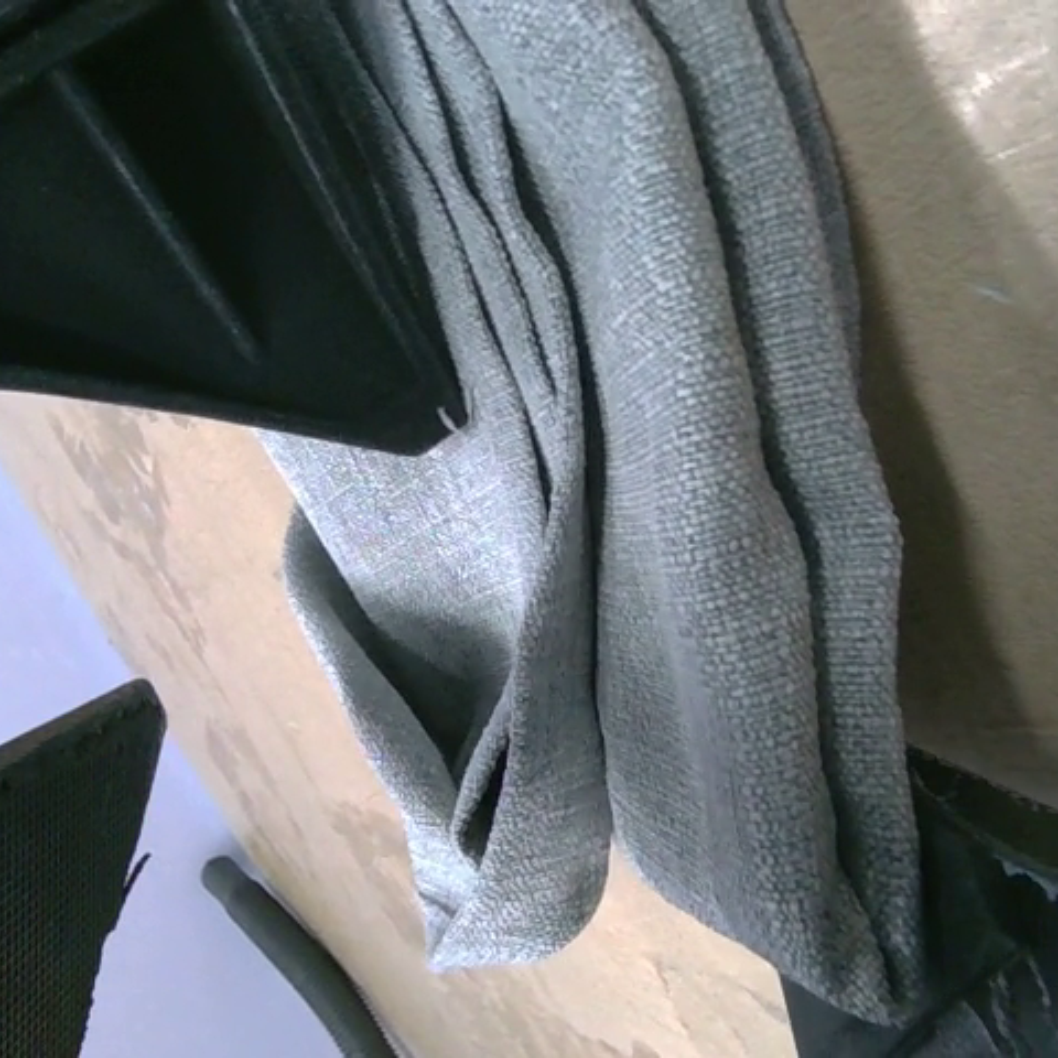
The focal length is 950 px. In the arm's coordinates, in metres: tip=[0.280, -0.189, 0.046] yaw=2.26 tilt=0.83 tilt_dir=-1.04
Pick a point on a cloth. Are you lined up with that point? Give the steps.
Cloth: pixel (596, 585)
Spot straight below the gripper: (616, 589)
Gap right in the image ~ 0.011 m (measured parallel to the ground, though from here the point appears left of the landing spot)
Gap up in the image ~ 0.022 m
Image right, in the arm's axes = (cos(yaw), sin(yaw)) = (cos(2.26), sin(2.26)) = (-0.636, 0.772)
Image up, in the arm's axes = (-sin(yaw), cos(yaw)) = (-0.772, -0.636)
Move = gap right * image right + gap up * image up = 0.011 * (-0.636, 0.772) + 0.022 * (-0.772, -0.636) = (-0.024, -0.005) m
Target = tip + move = (0.280, -0.189) + (-0.024, -0.005) = (0.256, -0.194) m
Distance to move = sqrt((-0.024)**2 + (-0.005)**2) = 0.025 m
Lined up (within 0.02 m)? 0.025 >= 0.02, so no
